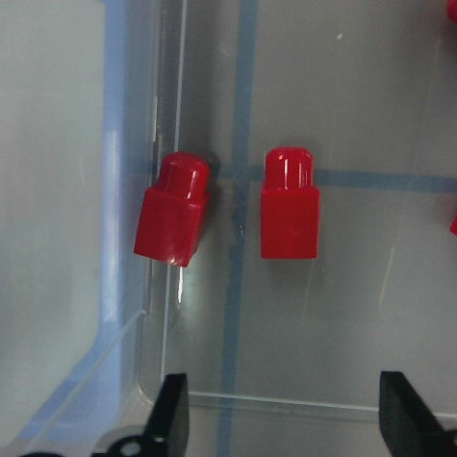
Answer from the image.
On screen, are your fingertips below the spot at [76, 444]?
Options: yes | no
no
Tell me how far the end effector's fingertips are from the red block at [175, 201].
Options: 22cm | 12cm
12cm
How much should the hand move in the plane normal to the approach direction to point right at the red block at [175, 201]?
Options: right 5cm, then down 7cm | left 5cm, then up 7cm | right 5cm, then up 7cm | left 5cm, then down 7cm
left 5cm, then up 7cm
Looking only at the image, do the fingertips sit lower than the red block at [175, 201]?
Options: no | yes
yes
